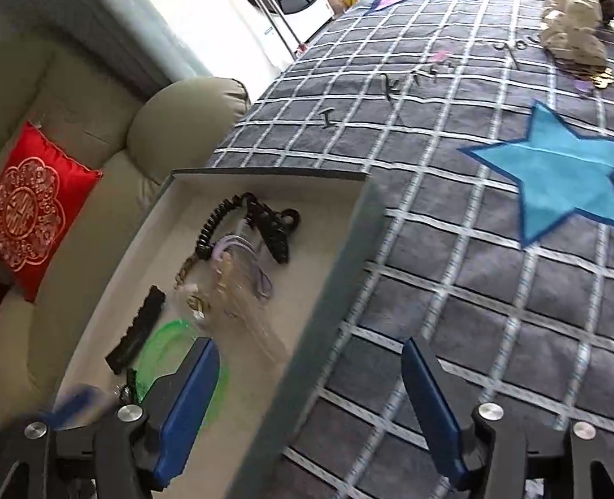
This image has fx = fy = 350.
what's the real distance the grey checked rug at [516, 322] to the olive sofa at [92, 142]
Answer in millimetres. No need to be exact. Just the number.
1088
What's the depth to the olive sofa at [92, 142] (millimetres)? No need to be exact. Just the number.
859
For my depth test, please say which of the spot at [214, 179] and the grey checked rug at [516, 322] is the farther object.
spot at [214, 179]
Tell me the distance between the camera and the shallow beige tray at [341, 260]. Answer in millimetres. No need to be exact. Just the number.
177
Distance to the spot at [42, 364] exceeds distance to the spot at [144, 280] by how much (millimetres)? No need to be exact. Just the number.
244
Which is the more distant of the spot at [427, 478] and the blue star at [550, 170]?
blue star at [550, 170]
